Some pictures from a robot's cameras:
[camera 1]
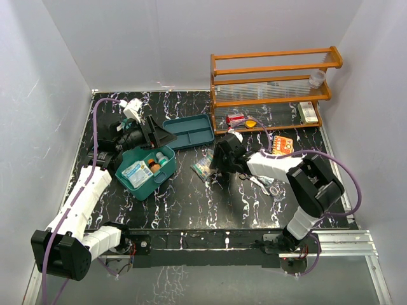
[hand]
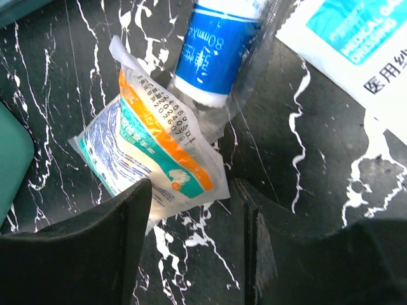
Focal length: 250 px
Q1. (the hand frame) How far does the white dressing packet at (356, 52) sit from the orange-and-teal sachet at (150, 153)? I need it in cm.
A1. About 11.0cm.

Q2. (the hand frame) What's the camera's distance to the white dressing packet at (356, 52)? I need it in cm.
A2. About 11.2cm.

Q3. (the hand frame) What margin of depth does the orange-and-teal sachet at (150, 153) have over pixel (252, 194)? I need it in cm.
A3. About 2.0cm.

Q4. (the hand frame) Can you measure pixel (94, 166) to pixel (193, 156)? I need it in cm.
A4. About 8.4cm.

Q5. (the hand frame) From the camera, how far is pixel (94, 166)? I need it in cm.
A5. About 17.3cm.

